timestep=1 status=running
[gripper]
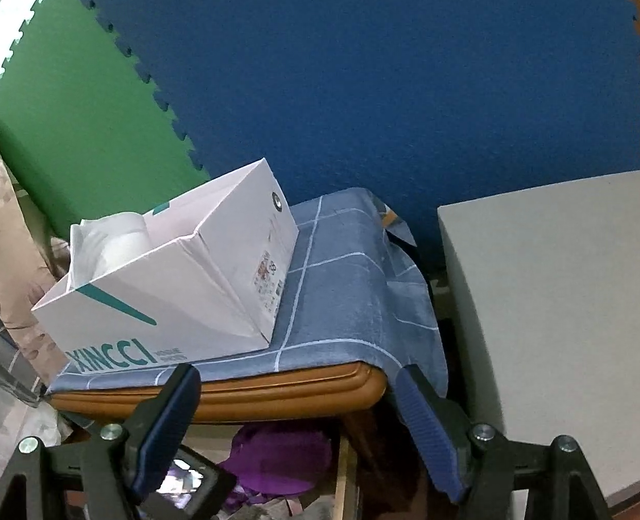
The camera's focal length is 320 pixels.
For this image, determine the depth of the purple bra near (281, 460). About 30.5 centimetres.
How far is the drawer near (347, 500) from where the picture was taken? I'd say 24.8 centimetres.
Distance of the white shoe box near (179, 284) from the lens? Approximately 21.9 centimetres.
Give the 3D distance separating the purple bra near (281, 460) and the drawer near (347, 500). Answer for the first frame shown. That's roughly 9.3 centimetres.
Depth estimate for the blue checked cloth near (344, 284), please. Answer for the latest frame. About 29.2 centimetres from the camera.
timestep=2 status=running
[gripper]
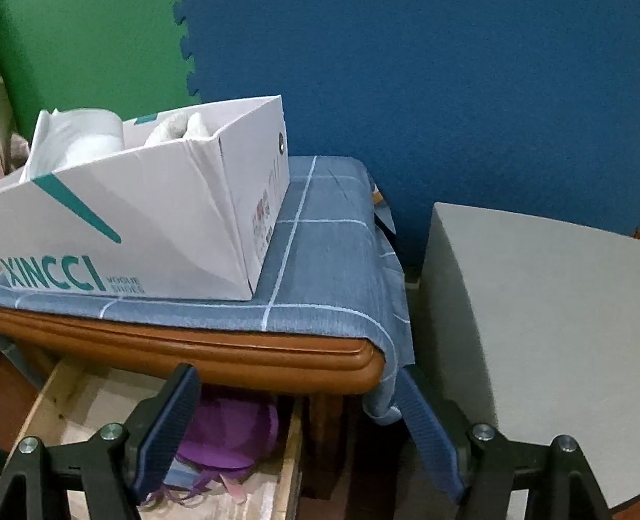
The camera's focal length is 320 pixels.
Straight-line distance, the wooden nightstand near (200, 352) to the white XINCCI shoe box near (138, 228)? Looks like 8.8 centimetres.
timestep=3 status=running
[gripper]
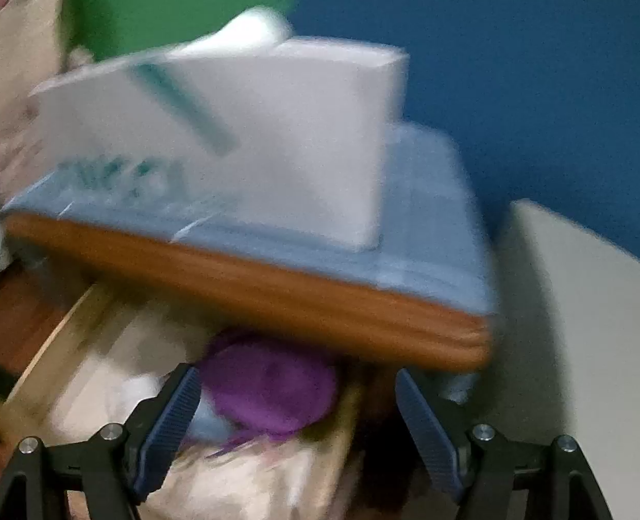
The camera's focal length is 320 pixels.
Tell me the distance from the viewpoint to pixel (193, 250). Its depth is about 17.9 centimetres.
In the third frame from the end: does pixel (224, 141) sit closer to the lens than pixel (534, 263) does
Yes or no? No.
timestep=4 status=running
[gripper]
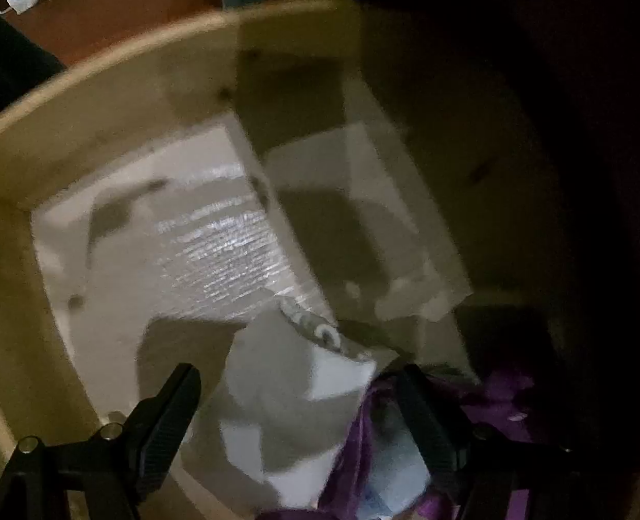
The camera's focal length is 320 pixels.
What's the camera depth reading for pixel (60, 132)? It's about 8.1 centimetres away.
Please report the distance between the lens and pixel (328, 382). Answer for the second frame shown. 17.7 centimetres, roughly.
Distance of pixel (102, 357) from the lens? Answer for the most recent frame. I'd estimate 11.7 centimetres.
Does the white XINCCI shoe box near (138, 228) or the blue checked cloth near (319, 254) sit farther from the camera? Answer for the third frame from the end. My answer is the blue checked cloth.
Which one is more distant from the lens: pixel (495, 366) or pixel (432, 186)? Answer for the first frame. Pixel (432, 186) is more distant.
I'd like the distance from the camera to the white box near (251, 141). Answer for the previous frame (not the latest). The depth is 15.7 centimetres.
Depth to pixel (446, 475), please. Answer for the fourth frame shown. The depth is 6.5 centimetres.
